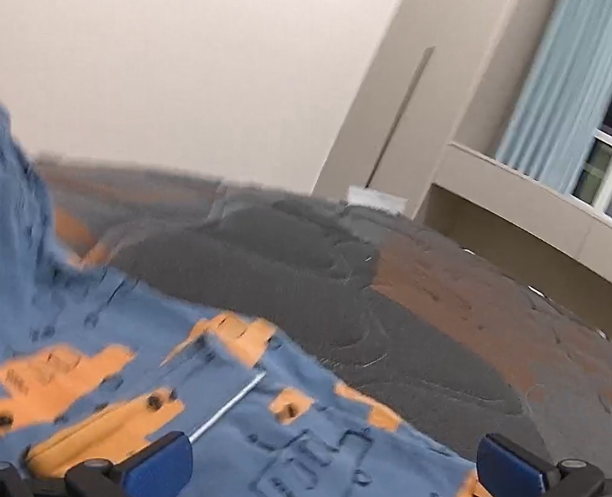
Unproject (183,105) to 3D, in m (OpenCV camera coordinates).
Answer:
(-0.438, -0.523, 1.534)

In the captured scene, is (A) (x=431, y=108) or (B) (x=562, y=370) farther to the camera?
(A) (x=431, y=108)

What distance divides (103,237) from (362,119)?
73.50 inches

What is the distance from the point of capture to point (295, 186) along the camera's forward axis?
213.1cm

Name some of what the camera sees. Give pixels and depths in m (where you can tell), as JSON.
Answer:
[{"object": "pants", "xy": [98, 356], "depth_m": 0.201}, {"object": "grey mattress", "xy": [451, 320]}, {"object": "white drawstring", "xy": [225, 404], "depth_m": 0.189}]

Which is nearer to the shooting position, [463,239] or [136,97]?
[136,97]

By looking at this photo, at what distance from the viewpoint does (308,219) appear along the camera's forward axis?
742mm

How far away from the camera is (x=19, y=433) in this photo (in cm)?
13.0

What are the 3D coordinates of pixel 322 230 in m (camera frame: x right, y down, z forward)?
(0.025, -0.028, 0.711)

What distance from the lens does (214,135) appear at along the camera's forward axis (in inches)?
66.26

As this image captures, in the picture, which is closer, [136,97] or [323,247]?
[323,247]

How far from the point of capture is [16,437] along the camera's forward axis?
12.7 centimetres

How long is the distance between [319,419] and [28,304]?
17.0 centimetres

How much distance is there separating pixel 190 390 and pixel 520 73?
2.39 meters

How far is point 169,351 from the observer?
0.732 ft

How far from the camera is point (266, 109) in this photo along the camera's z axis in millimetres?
1793

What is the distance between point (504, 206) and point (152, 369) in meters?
1.73

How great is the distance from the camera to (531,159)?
2015 millimetres
